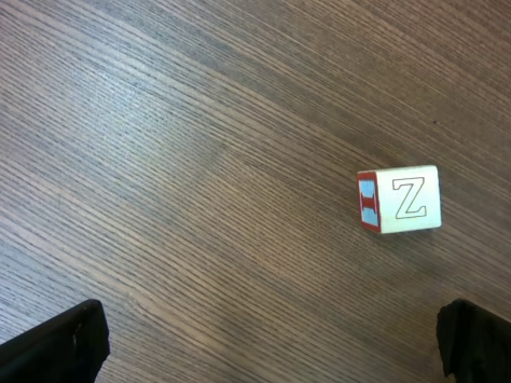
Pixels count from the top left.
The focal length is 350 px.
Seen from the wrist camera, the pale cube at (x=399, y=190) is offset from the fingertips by 2.2 inches right.
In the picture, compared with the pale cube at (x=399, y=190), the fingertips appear lower.
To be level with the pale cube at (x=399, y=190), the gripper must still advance 3.0 inches.
